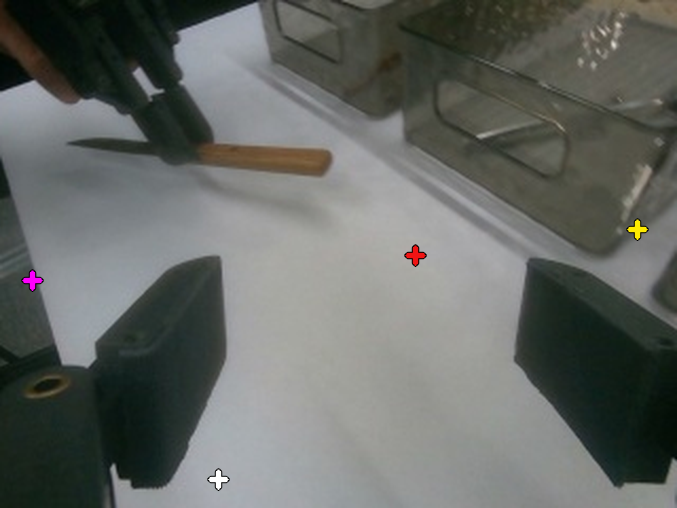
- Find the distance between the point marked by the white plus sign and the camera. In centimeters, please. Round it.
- Estimated at 18cm.
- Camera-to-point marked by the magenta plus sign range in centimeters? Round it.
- 115cm, roughly.
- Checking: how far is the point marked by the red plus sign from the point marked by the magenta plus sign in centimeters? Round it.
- They're about 123cm apart.
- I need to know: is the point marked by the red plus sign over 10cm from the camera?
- yep
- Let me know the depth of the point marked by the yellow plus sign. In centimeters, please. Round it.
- The camera is 23cm from the point marked by the yellow plus sign.
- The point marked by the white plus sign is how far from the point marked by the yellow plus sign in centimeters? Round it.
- I'd say 23cm.
